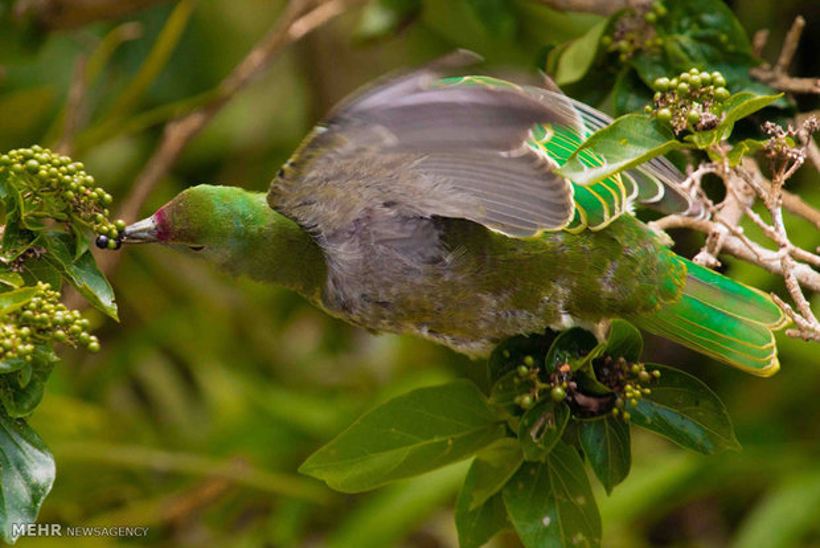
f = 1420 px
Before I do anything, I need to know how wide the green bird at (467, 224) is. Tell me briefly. Maybe 9.6 cm.
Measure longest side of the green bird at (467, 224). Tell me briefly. It measures roughly 23.3 cm.
